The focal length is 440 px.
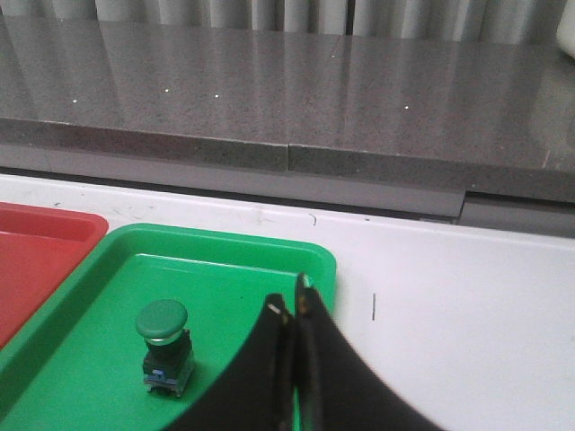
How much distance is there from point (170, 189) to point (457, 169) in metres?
0.39

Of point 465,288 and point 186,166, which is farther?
point 186,166

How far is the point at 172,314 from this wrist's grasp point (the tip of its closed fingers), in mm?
242

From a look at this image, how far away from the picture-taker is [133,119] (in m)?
0.62

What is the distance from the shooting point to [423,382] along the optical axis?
0.38 meters

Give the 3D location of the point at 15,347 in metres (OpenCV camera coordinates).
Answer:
(-0.220, 0.116, 0.364)

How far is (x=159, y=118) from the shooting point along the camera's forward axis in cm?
62.7

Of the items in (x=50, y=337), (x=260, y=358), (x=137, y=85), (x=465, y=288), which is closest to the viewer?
(x=260, y=358)

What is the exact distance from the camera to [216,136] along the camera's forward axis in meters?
0.58

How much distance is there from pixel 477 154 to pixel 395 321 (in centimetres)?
24.1

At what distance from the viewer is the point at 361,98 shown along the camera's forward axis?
2.322 ft

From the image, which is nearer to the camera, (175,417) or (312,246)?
(175,417)

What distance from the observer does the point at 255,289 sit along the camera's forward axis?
1.539 feet

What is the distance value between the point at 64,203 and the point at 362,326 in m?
0.44

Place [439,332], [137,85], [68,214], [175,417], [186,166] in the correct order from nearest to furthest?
[175,417], [439,332], [68,214], [186,166], [137,85]

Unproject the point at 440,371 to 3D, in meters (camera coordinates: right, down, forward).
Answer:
(0.136, 0.145, 0.389)

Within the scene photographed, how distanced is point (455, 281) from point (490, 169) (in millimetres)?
142

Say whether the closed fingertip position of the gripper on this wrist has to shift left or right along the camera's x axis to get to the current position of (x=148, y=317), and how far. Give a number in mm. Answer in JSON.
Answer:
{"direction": "left", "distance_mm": 105}

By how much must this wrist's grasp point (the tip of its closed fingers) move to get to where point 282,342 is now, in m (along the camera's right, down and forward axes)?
(-0.003, -0.005, -0.029)

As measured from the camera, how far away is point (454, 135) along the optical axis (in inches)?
23.23

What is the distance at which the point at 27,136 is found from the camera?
632 millimetres

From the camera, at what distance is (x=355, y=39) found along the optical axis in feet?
3.42

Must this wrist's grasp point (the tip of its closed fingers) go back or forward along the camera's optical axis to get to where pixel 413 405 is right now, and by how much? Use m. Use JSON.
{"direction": "forward", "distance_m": 0.245}

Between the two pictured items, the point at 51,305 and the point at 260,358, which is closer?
the point at 260,358

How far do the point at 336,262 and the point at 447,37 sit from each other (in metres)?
0.82

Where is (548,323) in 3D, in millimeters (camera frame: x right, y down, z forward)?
(259, 116, 438)

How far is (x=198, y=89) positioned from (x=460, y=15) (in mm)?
664
